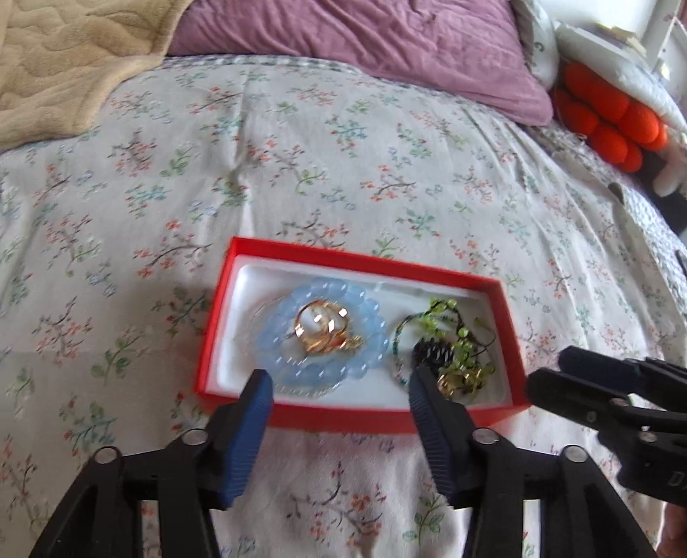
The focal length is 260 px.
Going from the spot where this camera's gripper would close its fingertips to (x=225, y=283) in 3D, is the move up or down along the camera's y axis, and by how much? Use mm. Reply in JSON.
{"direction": "up", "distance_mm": 38}

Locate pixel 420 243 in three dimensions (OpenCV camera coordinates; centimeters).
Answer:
(6.9, -4.1, 27.7)

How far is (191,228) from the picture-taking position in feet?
0.741

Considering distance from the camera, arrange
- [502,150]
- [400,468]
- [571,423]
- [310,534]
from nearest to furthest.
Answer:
[310,534], [400,468], [571,423], [502,150]

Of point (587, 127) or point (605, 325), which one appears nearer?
point (605, 325)

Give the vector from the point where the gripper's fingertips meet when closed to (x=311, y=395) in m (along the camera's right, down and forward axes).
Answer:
(-0.016, 0.019, 0.021)

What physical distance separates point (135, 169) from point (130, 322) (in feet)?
0.594

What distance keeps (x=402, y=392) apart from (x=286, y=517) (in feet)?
0.327

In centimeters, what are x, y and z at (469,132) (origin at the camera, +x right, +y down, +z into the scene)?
(17.5, -21.8, 37.6)

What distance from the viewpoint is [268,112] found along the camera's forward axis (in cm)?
29.1

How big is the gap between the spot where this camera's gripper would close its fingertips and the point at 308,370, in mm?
31

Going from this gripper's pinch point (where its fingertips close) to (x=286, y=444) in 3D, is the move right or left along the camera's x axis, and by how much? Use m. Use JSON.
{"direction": "left", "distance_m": 0.033}

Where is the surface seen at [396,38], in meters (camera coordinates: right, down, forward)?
(0.095, -0.454, 0.433)

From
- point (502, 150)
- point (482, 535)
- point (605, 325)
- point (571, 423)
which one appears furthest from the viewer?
point (502, 150)

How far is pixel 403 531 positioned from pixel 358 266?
170 mm

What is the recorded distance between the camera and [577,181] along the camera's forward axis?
42.6 cm

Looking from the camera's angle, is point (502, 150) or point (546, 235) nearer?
point (546, 235)

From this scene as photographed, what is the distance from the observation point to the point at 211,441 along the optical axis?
7.4 centimetres

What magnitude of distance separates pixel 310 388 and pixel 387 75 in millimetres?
548

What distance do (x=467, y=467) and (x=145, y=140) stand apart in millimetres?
366

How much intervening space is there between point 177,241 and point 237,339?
112 millimetres

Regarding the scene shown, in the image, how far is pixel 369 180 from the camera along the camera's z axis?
303 mm

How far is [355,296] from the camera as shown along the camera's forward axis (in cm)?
18.8

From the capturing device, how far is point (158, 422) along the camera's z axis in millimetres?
147

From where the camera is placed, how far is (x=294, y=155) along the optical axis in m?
0.289

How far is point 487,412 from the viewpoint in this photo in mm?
149

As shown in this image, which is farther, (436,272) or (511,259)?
(511,259)
